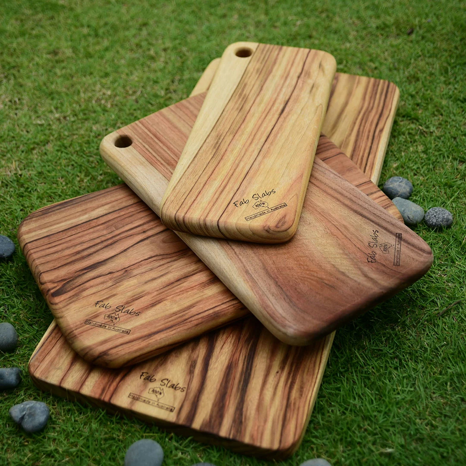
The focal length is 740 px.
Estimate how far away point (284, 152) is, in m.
0.867
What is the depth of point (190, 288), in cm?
82.1
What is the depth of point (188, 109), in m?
0.986
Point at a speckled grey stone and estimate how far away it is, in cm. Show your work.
Location: (30, 415)
Opposite edges: (8, 411), (48, 417)
Size in the image = sqrt((48 - 8)^2 + (417 - 411)^2) = 40 px
True size ≈ 4.3 cm
Distance from the camera = focal length * true size / size in the image = 740 * 4.3 / 40 = 79.5 cm
